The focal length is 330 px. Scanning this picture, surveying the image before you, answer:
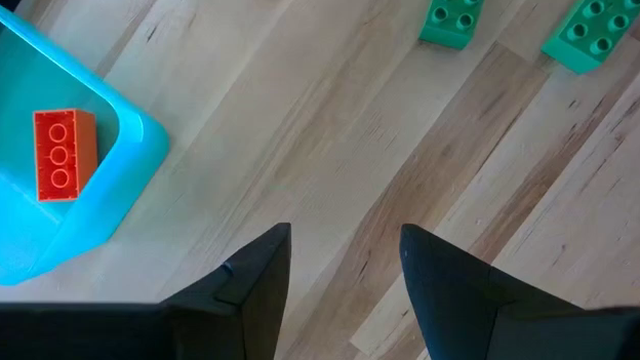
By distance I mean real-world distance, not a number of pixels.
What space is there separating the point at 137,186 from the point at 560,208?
291 millimetres

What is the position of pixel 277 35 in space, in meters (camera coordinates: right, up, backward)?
(-0.031, 0.104, -0.240)

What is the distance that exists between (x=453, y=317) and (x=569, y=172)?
8.00 inches

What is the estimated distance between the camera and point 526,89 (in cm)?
22.2

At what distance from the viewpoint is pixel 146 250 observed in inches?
9.84

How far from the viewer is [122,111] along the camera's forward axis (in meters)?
0.187

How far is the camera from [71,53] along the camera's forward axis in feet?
0.845

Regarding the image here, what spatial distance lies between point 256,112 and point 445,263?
194mm

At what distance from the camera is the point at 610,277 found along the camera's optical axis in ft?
0.707

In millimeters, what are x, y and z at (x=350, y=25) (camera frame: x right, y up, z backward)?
(21, 109, -235)

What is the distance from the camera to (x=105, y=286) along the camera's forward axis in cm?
25.3

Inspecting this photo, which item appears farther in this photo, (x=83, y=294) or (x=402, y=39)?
(x=83, y=294)

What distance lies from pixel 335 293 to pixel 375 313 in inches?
1.22

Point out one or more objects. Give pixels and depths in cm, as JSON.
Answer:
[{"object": "red block", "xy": [63, 153], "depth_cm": 23.9}]

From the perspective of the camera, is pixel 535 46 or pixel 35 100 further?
pixel 35 100

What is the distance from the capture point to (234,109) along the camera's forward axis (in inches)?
9.58

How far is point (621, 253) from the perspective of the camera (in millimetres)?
215
